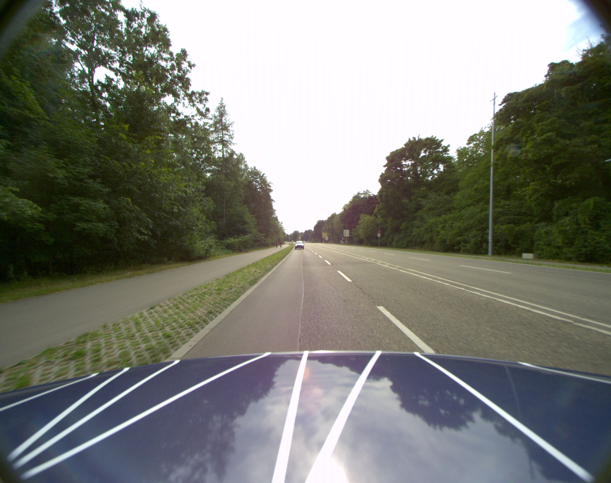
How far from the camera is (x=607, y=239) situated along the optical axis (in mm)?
11304

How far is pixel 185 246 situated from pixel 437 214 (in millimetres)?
30184

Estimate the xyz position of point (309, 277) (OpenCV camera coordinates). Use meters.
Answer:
(0.14, 1.45, 9.17)

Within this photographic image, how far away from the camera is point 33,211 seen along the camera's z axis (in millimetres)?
5777

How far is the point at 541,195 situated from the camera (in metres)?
15.8

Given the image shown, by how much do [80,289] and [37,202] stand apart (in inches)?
163

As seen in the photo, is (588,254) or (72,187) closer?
(72,187)

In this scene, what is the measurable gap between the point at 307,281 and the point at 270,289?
68.2 inches

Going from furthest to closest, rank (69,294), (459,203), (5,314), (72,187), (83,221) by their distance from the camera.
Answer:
(459,203)
(83,221)
(72,187)
(69,294)
(5,314)

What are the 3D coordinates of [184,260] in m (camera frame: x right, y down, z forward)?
(-9.46, 1.31, 16.67)

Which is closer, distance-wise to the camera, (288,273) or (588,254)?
(288,273)

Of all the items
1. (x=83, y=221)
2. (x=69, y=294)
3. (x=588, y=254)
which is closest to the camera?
(x=69, y=294)

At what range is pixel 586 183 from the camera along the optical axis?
13.9 metres

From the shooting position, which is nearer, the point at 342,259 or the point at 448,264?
the point at 448,264

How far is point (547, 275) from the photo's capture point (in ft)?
26.9

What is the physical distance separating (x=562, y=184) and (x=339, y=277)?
1794 centimetres

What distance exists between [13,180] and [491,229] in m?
29.0

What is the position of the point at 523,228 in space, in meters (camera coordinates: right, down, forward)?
(17.06, -1.18, 16.91)

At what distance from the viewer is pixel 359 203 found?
7659 cm

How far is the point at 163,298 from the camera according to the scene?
6495 millimetres

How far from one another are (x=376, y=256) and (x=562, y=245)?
38.5 ft

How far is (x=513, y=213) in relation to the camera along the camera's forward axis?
2026 centimetres

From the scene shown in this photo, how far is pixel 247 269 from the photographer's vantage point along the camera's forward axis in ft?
41.4
